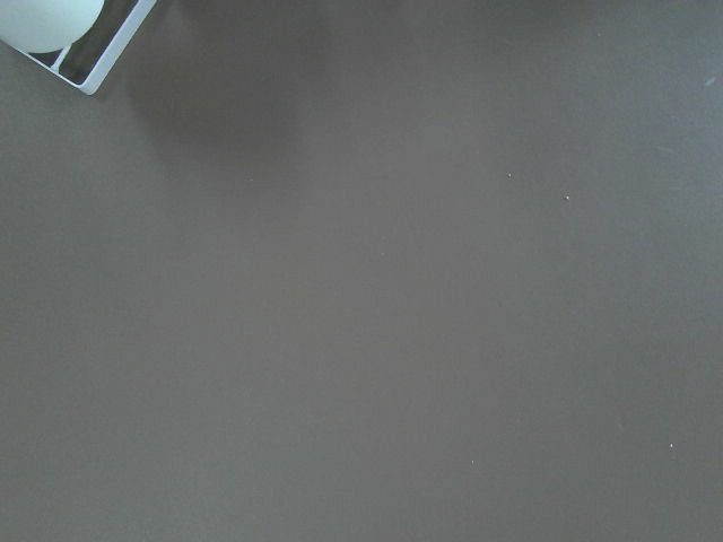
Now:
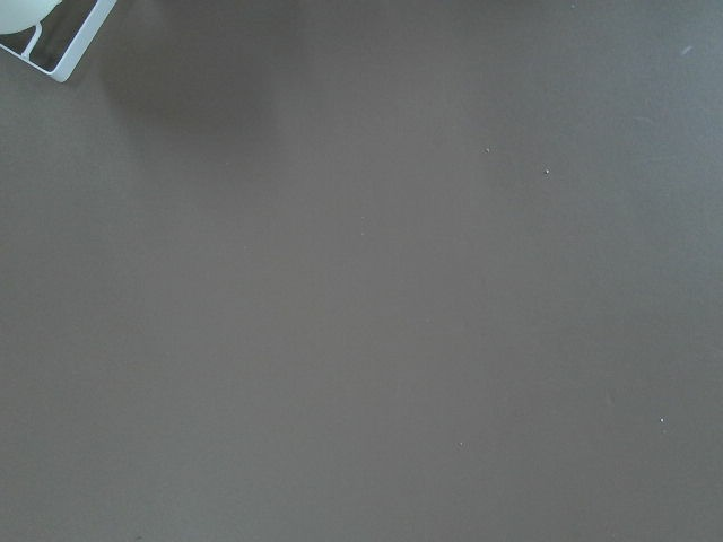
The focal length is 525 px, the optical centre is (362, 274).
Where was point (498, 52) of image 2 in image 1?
[523, 78]
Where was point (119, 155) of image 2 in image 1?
[144, 169]
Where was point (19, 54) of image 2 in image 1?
[49, 66]
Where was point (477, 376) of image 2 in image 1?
[492, 398]
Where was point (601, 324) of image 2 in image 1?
[616, 351]
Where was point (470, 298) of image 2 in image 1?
[487, 321]
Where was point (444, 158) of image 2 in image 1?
[466, 182]
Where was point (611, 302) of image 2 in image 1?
[626, 329]
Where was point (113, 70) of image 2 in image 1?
[141, 84]
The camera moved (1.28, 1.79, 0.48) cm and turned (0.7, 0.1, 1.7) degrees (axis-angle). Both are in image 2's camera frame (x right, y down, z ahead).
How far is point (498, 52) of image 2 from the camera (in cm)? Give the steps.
Same point in image 1: (523, 78)
Lens distortion: small
Without the rotation = (523, 78) rotated by (-0.7, -0.1, -1.7) degrees = (516, 81)
Parallax in y = 81 - 52 = 29 px
Pixels from centre = 81 - 274 = -193 px
Depth = (focal length * move down - pixels from centre * move ahead) / parallax = (525 * 1.79 - (-193) * 0.48) / 29 = (939.75 - (-92.64)) / 29 = 1032.39 / 29 = 35.6 cm
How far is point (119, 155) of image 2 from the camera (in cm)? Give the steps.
Same point in image 1: (144, 169)
Lens distortion: small
Without the rotation = (144, 169) rotated by (-0.7, -0.1, -1.7) degrees = (141, 182)
Parallax in y = 182 - 155 = 27 px
Pixels from centre = 182 - 274 = -92 px
Depth = (focal length * move down - pixels from centre * move ahead) / parallax = (525 * 1.79 - (-92) * 0.48) / 27 = (939.75 - (-44.16)) / 27 = 983.91 / 27 = 36.4 cm
